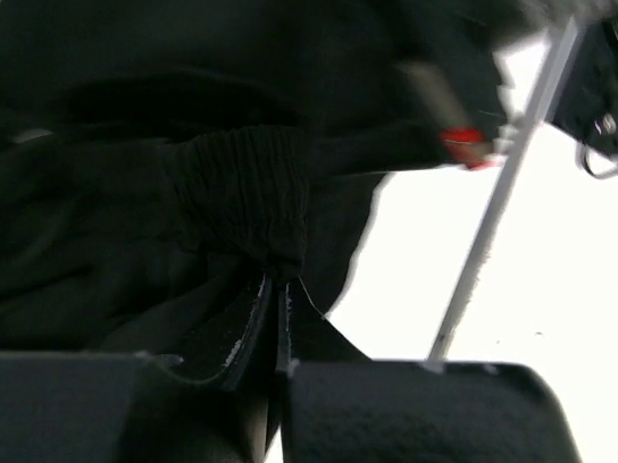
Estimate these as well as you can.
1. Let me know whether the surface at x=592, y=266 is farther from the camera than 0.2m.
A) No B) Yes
B
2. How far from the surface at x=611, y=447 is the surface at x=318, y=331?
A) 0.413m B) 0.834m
A
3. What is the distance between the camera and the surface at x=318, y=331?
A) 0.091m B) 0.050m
A
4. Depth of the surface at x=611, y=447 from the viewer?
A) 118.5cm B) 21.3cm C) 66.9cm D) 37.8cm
D
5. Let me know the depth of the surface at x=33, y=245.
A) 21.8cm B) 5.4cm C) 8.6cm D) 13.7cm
A
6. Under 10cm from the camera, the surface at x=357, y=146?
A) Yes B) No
B
